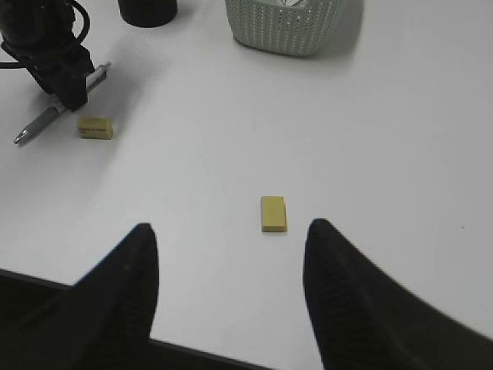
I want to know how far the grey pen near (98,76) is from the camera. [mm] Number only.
487
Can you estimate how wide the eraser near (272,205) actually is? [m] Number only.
0.02
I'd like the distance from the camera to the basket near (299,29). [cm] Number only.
49
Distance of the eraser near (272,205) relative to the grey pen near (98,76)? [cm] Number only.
26
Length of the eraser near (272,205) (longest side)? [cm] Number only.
3
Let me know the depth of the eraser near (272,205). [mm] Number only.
381
